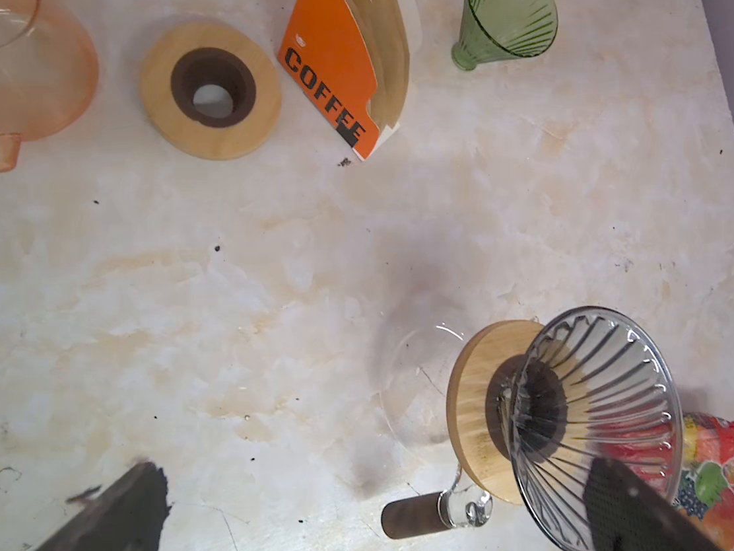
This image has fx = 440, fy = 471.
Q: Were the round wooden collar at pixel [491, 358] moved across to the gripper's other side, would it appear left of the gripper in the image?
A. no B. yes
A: B. yes
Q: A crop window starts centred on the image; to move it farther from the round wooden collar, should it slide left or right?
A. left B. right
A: A. left
